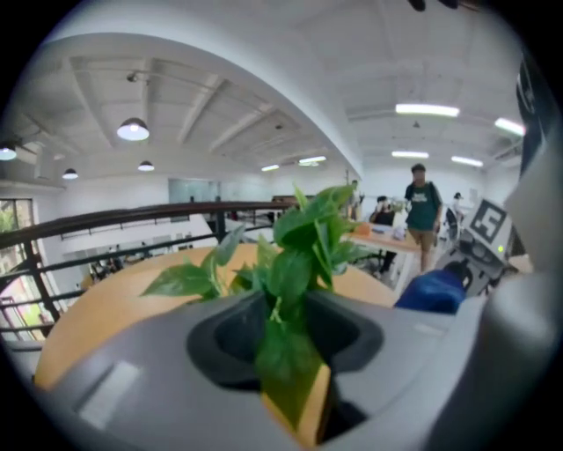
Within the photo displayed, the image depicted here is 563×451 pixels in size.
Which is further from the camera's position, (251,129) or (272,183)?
(272,183)

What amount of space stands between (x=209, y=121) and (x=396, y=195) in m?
6.247

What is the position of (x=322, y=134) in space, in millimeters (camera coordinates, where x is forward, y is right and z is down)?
(1840, 629, -1461)

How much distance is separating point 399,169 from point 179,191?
7882 millimetres

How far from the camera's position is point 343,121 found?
94.11 inches

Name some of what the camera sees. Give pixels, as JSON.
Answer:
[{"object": "person", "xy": [424, 207]}]

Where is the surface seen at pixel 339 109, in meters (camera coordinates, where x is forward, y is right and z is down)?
(2.165, 1.188, -2.461)

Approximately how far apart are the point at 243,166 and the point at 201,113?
3.115 m

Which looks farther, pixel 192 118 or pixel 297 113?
pixel 192 118

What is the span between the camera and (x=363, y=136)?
10.277 feet

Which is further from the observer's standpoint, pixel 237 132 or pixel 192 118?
pixel 237 132

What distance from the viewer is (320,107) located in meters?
1.633

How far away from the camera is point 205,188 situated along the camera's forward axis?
4.983m

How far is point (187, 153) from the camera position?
13.176 feet

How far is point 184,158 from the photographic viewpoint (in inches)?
156.28

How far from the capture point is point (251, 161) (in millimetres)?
5591

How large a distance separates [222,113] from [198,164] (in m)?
2.506

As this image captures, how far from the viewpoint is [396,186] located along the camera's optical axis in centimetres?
353.4
